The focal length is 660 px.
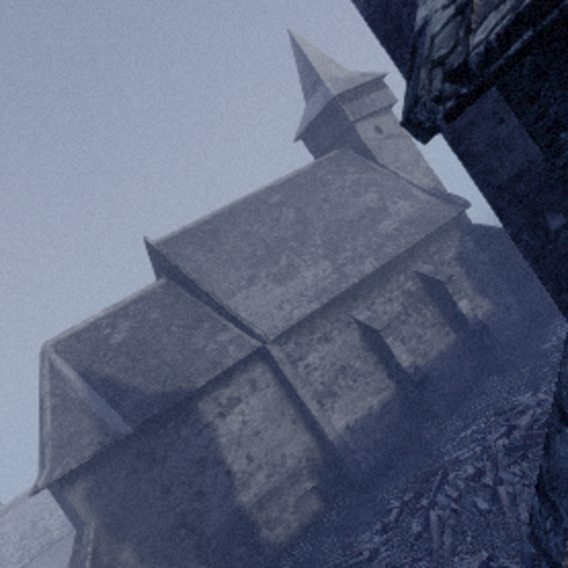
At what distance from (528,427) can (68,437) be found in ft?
50.4

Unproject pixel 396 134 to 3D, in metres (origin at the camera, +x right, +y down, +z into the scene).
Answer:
(6.05, -7.85, 35.65)

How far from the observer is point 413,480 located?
20.5m

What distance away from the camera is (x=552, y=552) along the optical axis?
3141 mm

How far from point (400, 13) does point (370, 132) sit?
29029 millimetres

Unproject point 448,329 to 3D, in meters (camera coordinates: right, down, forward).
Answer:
(7.35, 2.12, 29.21)

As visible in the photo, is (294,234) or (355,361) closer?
(355,361)

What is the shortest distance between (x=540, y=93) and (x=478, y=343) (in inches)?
1051

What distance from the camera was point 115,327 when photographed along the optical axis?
2625cm

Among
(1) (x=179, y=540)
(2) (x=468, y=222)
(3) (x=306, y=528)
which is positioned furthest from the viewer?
(2) (x=468, y=222)

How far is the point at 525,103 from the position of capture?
330 cm

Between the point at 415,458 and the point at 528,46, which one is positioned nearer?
the point at 528,46

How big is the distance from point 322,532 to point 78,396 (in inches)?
402

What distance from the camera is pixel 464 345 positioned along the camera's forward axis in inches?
1152

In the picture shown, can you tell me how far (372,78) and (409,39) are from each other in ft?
98.8

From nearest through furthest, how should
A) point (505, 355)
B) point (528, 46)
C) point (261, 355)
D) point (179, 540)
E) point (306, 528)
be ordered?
point (528, 46) < point (179, 540) < point (306, 528) < point (261, 355) < point (505, 355)

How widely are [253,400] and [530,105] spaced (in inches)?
874

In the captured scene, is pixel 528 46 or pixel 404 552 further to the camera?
pixel 404 552

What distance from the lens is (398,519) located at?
19200 mm

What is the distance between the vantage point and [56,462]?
895 inches

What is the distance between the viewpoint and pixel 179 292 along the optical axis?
91.6 feet

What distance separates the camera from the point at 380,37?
22.3ft

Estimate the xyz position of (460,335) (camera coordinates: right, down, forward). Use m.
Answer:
(7.90, 2.40, 29.22)
